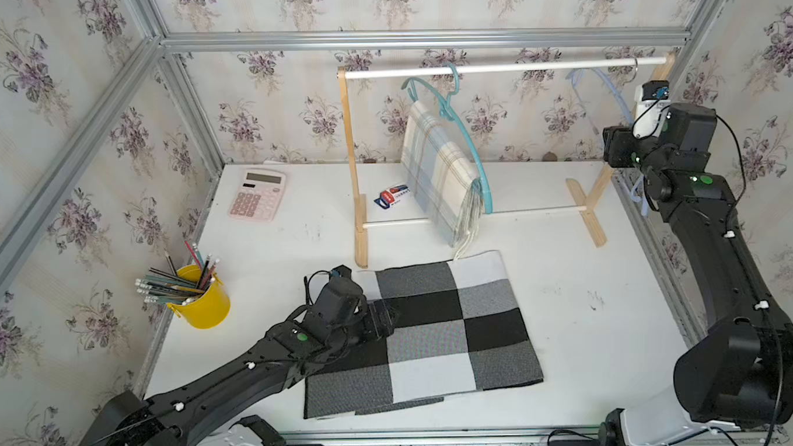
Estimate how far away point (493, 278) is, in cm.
98.2
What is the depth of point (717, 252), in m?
0.505
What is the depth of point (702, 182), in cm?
56.7
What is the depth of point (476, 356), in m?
0.869
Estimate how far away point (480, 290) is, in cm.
97.4
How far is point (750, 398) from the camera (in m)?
0.450
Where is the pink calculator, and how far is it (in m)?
(258, 197), 1.131 m
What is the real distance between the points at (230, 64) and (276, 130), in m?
0.213
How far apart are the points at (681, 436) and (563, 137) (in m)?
0.826
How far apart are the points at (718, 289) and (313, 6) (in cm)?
89.7
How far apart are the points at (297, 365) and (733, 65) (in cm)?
100.0
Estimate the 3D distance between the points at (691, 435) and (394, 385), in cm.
49.0
